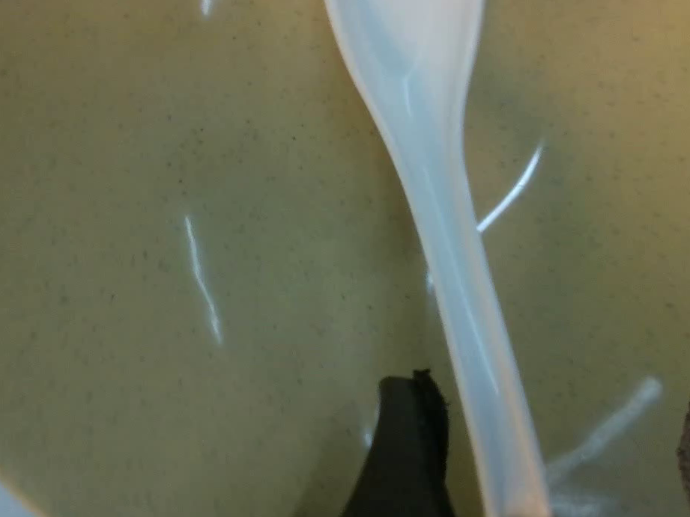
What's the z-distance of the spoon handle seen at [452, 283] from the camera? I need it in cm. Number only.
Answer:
15.7
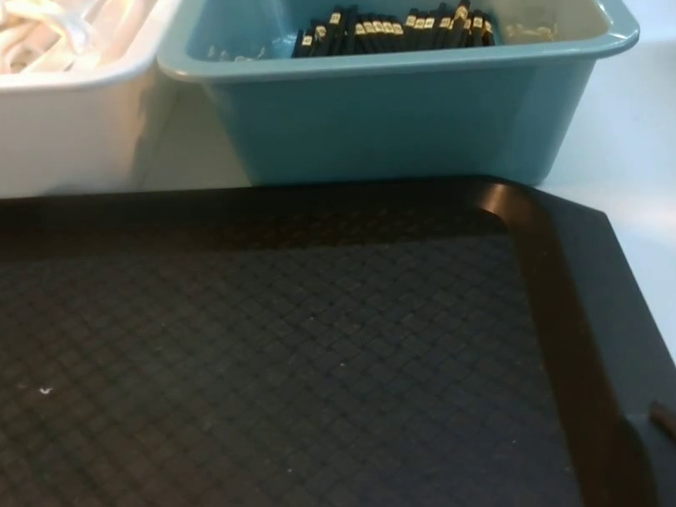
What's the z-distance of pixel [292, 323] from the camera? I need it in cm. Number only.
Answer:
34.1
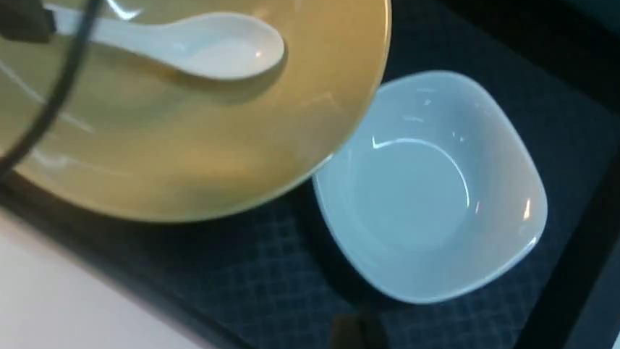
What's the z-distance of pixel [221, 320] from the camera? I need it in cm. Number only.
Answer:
37.0
